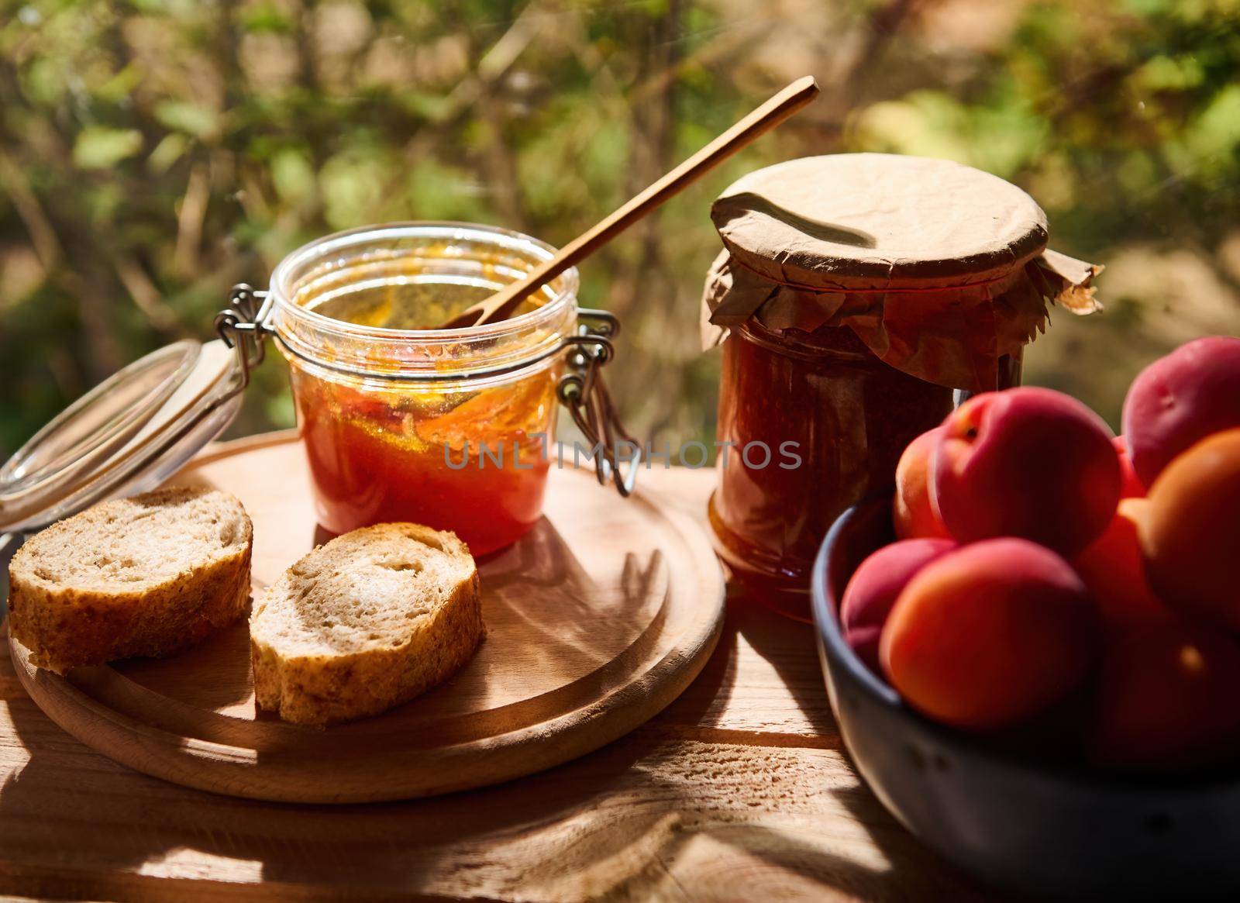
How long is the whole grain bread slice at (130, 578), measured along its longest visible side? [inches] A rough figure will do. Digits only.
3
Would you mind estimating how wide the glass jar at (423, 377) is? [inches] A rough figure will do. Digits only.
4
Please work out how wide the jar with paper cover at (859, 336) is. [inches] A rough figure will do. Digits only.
3
